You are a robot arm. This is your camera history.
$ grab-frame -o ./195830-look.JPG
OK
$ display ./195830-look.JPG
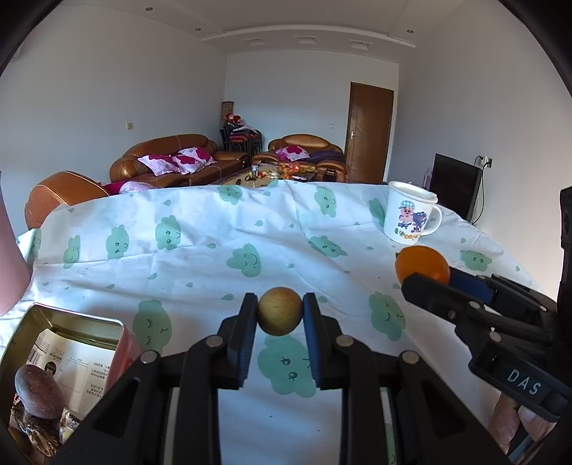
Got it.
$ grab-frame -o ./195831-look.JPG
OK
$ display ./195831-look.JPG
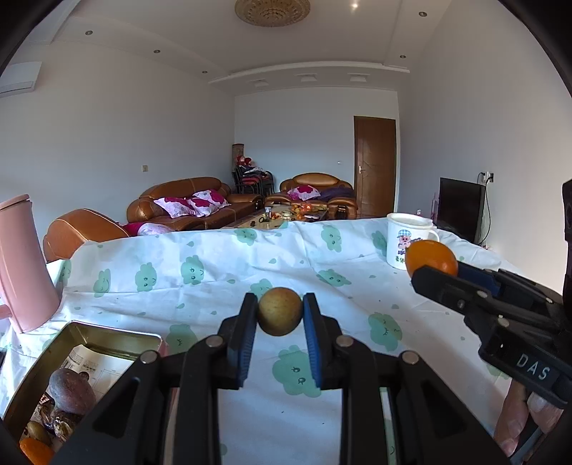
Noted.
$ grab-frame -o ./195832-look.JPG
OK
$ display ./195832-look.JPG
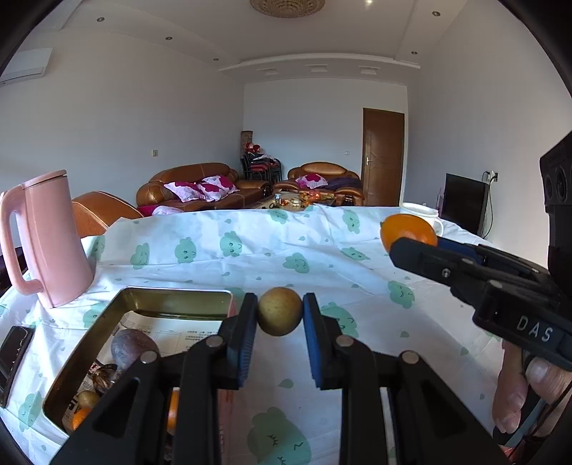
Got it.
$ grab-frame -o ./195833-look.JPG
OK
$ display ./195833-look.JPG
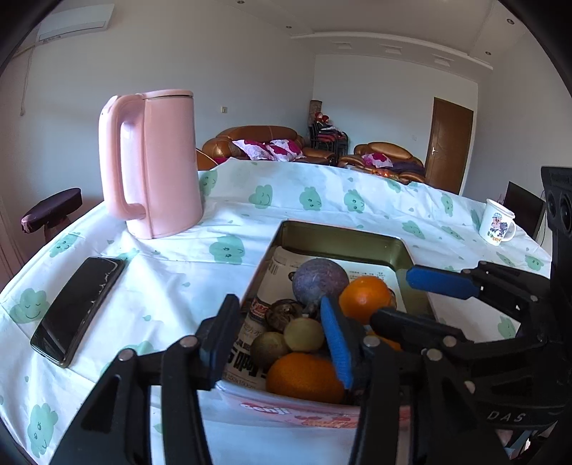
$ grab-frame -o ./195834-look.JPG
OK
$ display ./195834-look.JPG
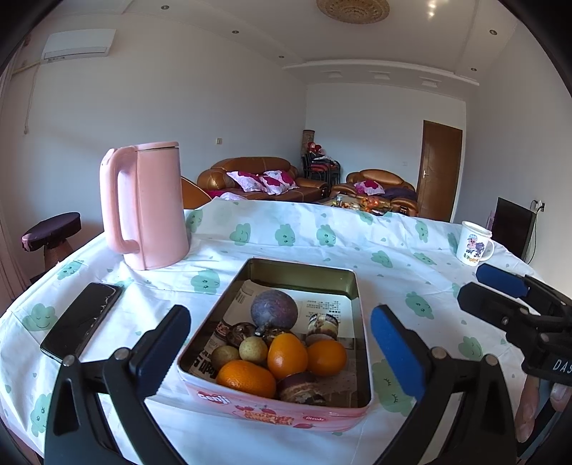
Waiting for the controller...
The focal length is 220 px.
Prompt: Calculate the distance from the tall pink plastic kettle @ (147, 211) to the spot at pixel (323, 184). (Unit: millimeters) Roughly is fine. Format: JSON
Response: {"answer_mm": 3691}

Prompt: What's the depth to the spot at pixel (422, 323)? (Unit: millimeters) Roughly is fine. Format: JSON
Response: {"answer_mm": 242}

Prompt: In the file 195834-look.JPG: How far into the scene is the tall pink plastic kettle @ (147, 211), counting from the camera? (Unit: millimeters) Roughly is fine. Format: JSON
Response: {"answer_mm": 305}

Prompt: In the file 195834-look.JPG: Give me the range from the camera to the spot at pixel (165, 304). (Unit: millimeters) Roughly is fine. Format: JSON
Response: {"answer_mm": 253}

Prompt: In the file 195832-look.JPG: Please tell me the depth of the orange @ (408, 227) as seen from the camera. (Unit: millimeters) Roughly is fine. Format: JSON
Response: {"answer_mm": 119}

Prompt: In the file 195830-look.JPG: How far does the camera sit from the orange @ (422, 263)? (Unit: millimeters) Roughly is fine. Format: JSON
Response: {"answer_mm": 115}

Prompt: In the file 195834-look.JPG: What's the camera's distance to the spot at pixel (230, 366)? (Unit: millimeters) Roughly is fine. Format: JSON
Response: {"answer_mm": 146}

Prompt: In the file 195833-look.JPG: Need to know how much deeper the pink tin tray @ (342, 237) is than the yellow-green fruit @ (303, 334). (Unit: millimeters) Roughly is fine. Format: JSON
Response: {"answer_mm": 127}

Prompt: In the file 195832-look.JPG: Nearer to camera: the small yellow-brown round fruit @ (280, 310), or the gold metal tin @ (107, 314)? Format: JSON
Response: {"answer": "small yellow-brown round fruit"}

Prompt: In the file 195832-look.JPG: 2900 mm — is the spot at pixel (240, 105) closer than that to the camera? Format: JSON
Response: {"answer": false}

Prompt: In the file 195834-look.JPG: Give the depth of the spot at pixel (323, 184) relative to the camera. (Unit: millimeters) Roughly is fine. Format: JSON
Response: {"answer_mm": 3714}

